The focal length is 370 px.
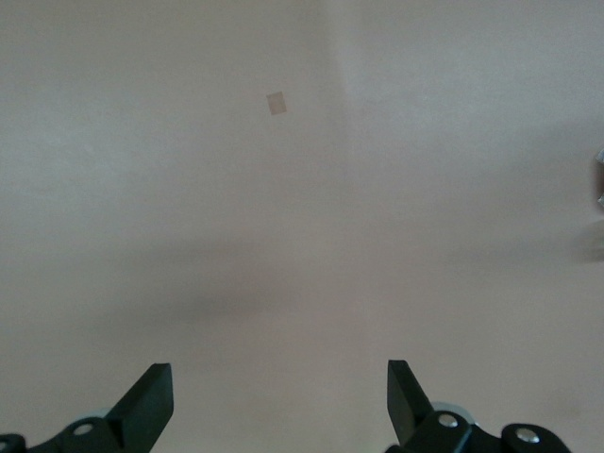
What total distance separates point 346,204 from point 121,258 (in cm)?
36.9

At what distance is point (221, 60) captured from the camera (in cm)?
52.6

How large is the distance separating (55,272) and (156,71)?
1.180 feet

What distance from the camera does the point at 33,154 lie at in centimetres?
55.5

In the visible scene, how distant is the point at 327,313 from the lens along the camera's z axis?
595 mm

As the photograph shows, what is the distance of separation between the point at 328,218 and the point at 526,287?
0.336m

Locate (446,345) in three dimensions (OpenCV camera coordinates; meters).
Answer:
(0.235, 0.191, 0.602)

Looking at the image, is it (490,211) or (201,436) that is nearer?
(490,211)

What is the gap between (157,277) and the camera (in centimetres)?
58.9

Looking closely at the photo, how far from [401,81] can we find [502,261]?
320 mm

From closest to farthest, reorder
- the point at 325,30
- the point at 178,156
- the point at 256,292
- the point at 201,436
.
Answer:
1. the point at 325,30
2. the point at 178,156
3. the point at 256,292
4. the point at 201,436

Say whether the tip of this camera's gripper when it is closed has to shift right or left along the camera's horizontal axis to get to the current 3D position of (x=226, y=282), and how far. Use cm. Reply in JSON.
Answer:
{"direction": "left", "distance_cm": 11.7}

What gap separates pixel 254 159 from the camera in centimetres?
55.2

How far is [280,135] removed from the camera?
545mm

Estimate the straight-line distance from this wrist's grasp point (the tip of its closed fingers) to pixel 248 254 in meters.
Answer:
0.423

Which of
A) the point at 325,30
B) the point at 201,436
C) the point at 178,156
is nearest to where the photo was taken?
the point at 325,30

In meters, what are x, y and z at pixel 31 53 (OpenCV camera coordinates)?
(-0.397, -0.258, 0.528)

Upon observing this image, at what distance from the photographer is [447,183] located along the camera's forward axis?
21.82 inches

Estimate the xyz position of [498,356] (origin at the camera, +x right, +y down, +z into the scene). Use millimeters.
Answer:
(322, 209, 604)

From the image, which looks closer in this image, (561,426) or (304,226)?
(304,226)

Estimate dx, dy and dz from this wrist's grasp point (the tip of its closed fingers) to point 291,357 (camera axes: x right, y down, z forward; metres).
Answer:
(-0.013, 0.149, 0.445)

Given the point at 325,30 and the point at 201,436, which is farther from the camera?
the point at 201,436

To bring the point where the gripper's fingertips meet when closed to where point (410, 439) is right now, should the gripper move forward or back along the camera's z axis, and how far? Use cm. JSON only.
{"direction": "back", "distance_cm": 6.8}

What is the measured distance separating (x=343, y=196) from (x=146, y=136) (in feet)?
1.022

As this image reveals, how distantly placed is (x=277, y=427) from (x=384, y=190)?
1.463 ft

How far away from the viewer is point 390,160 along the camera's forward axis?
550 millimetres

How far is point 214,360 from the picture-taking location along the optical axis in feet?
2.011
